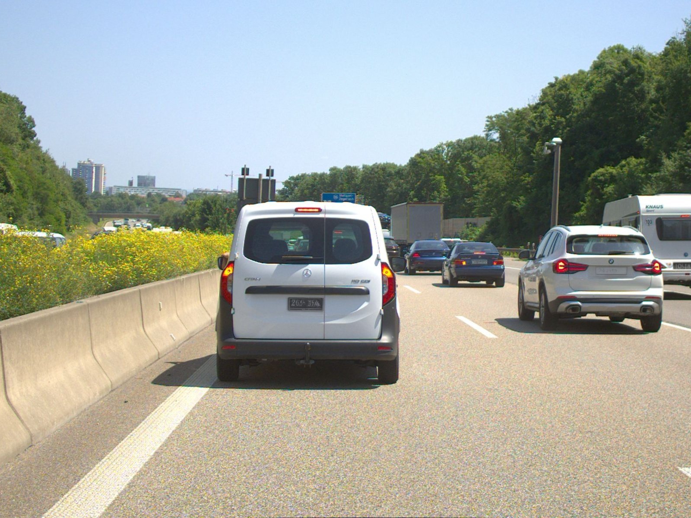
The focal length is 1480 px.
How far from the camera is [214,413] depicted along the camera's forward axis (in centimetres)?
1234

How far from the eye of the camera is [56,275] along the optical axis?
1327cm

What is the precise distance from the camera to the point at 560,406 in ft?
42.7

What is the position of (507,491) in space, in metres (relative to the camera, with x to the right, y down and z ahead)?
(0.96, 1.37, 8.73)

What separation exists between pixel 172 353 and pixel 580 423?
264 inches

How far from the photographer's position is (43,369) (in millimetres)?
11046

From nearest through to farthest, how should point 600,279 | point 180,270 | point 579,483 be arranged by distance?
1. point 579,483
2. point 180,270
3. point 600,279

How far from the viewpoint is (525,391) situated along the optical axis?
46.8 feet

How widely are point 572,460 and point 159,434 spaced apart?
10.2ft

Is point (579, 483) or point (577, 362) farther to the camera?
point (577, 362)

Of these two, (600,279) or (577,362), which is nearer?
(577,362)

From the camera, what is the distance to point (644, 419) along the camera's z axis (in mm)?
12240

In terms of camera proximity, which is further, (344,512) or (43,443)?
(43,443)

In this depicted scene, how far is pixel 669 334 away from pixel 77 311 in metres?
12.6

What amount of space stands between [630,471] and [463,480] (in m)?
1.17

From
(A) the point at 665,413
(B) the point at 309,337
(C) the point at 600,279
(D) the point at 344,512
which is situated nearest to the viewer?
(D) the point at 344,512

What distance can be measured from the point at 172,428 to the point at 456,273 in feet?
119

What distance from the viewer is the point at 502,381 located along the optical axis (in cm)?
1525

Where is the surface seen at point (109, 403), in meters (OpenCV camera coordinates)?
(-2.04, 1.24, 12.78)

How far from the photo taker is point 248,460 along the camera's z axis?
983 centimetres

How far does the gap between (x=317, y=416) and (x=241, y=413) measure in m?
0.70

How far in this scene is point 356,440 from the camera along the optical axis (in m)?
10.8

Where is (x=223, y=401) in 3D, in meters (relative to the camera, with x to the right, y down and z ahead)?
(-1.08, 1.25, 13.08)
